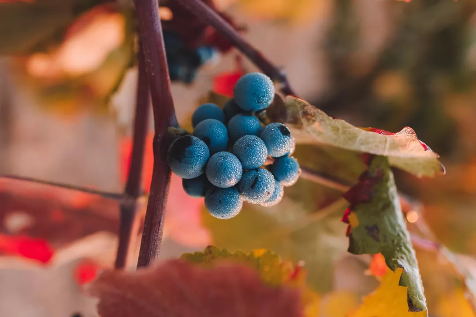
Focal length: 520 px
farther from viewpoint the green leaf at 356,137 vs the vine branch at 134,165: the vine branch
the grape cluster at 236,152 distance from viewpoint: 164 mm
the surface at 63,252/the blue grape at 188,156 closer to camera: the blue grape at 188,156
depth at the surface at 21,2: 256 mm
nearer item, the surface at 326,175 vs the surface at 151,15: the surface at 151,15
